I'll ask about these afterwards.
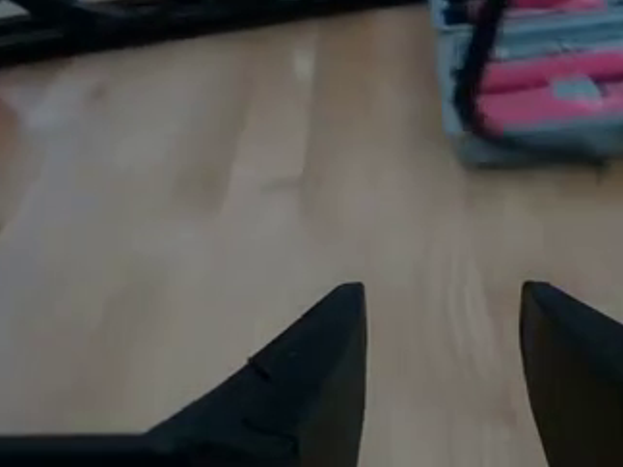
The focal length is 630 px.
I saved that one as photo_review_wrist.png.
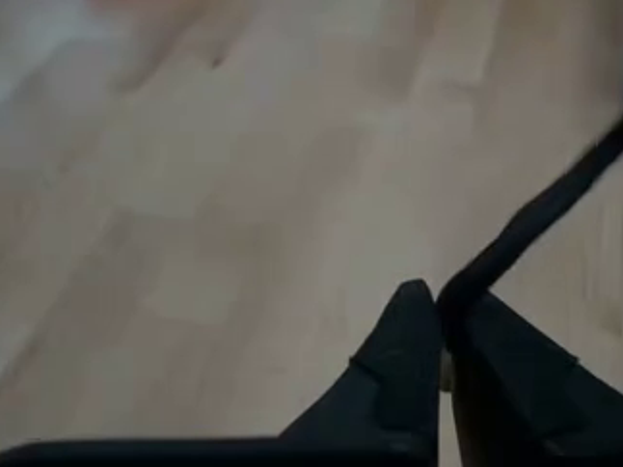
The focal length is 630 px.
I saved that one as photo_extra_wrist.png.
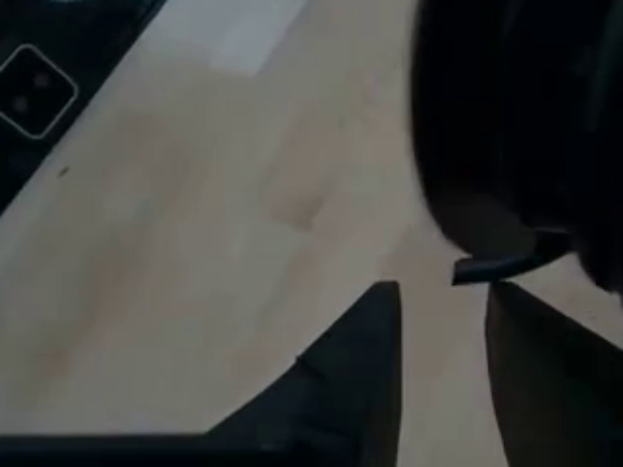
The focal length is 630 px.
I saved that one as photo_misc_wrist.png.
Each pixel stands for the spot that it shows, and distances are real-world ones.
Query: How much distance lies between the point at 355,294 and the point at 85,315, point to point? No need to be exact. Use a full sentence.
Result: Measured in 3D, the distance from the point at 355,294 to the point at 85,315 is 5in.
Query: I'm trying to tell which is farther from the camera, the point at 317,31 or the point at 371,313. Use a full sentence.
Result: Checking the point at 317,31 against the point at 371,313, the farther from the camera turns out to be the point at 317,31.
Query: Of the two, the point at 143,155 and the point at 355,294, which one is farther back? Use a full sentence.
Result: In this photo, of the point at 143,155 and the point at 355,294, the more distant one is the point at 143,155.
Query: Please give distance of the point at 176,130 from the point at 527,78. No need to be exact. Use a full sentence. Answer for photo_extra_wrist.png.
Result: The point at 527,78 lies at a distance from the point at 176,130 of about 9in.
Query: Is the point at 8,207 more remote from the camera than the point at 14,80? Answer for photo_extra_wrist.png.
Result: No
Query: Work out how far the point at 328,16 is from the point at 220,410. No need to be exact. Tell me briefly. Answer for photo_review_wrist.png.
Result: Straight-line distance, the point at 328,16 to the point at 220,410: 20in.
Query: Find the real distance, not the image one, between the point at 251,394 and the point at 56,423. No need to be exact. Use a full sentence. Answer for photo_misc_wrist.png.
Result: Going straight from the point at 251,394 to the point at 56,423 covers 4in.
